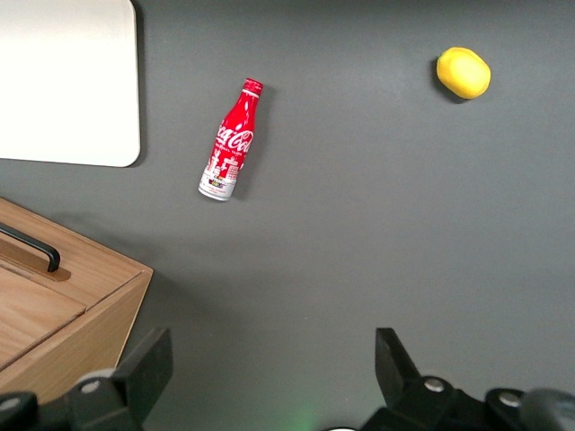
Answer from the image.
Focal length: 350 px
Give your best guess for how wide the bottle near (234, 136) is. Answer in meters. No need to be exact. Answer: 0.05 m
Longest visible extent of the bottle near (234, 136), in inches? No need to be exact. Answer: 7 in
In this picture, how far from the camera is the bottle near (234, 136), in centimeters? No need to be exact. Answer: 51 cm
